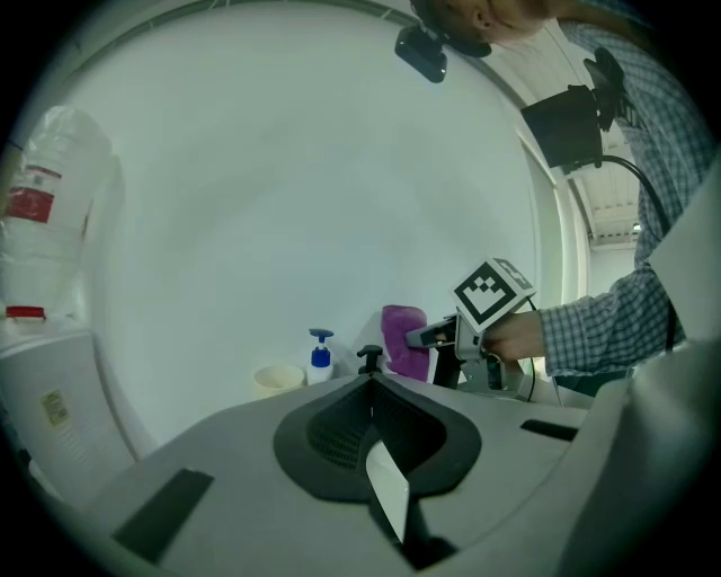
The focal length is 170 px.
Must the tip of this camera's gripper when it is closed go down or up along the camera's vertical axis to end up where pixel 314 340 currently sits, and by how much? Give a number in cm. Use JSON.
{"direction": "down", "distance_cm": 4.7}

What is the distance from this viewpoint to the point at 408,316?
0.293 m

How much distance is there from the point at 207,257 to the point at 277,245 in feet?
0.441

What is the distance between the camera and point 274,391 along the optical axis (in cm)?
21.6

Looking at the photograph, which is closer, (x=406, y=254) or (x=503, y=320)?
(x=503, y=320)

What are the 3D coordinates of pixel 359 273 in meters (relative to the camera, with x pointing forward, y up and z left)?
(0.329, 0.027, 0.007)

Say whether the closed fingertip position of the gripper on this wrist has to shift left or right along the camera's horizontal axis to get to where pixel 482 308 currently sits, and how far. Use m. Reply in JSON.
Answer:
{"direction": "right", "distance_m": 0.118}

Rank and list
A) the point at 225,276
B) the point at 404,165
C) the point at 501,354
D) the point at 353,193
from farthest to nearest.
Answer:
the point at 404,165, the point at 353,193, the point at 225,276, the point at 501,354

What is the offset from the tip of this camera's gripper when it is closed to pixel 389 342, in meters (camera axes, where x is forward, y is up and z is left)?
(0.187, -0.046, -0.038)

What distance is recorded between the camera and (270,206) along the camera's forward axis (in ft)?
0.901

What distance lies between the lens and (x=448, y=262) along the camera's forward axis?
0.400m

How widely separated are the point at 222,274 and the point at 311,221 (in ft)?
0.620

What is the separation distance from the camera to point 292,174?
28.4 cm

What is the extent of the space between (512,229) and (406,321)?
617 millimetres

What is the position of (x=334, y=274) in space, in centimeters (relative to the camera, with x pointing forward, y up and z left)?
(31.4, 2.4, 5.5)

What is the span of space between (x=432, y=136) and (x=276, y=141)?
1.410ft

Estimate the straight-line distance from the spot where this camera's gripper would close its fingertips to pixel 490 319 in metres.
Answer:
0.130

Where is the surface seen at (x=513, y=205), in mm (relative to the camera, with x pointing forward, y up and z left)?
(528, 337, -616)

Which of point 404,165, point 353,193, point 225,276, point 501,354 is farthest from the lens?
point 404,165

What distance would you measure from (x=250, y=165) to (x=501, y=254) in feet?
2.440

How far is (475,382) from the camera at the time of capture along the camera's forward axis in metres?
0.172

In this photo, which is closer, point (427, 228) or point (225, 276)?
point (225, 276)

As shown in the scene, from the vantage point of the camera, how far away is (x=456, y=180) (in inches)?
16.35

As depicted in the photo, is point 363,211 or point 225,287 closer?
point 225,287

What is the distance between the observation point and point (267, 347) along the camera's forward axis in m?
0.277

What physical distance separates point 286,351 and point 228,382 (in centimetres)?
14.0

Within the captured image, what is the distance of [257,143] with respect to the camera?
0.839ft
